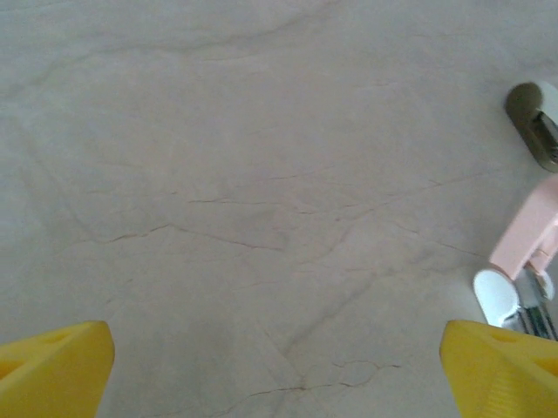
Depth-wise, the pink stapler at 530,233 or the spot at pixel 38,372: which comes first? spot at pixel 38,372
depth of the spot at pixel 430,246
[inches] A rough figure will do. 8
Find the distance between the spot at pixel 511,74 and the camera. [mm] 271
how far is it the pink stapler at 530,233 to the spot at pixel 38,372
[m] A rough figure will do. 0.19
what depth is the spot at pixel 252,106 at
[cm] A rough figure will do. 21
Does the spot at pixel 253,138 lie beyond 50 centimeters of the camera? no
